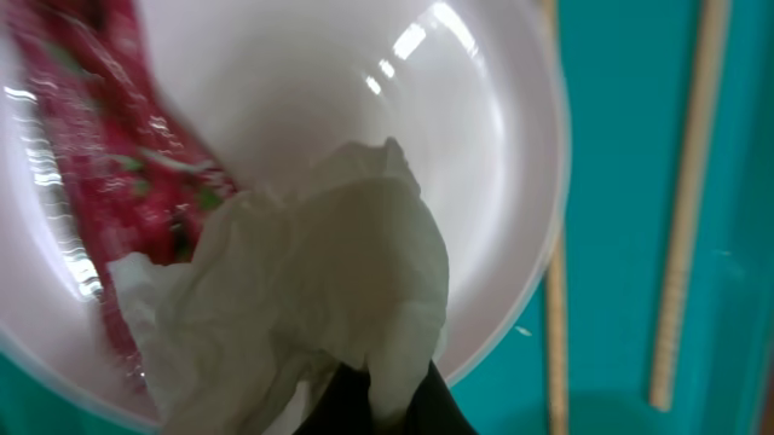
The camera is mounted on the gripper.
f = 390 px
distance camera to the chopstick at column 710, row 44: 5.6 inches
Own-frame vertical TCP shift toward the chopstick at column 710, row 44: up
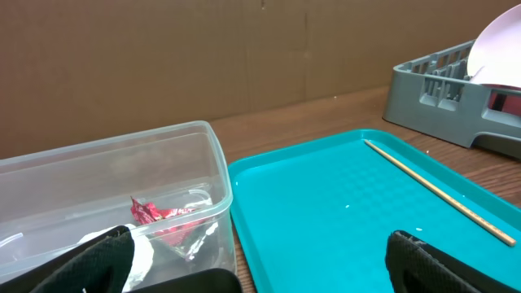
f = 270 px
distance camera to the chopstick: 11.3 inches
